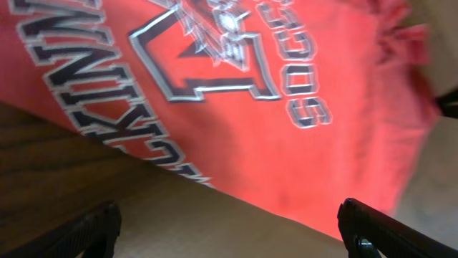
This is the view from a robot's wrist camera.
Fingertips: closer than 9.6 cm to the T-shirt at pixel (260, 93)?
No.
